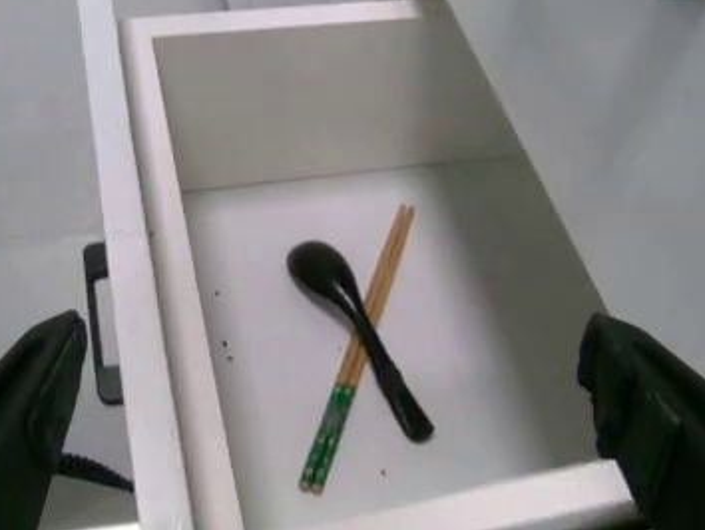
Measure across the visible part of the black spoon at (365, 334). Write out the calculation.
Actual size ≈ 15.5 cm
Edge pixels: (300, 243), (433, 427)
Apparent size = sqrt((433 - 300)^2 + (427 - 243)^2) = 227 px
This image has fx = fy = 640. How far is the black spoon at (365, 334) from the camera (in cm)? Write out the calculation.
Depth = focal length * actual size / apparent size = 640 * 15.5 / 227 = 43.7 cm
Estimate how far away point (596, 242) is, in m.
0.250
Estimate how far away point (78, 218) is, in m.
0.911
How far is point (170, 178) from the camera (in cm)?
32.7
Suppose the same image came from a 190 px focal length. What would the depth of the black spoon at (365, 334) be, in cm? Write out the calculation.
Depth = focal length * actual size / apparent size = 190 * 15.5 / 227 = 13.0 cm
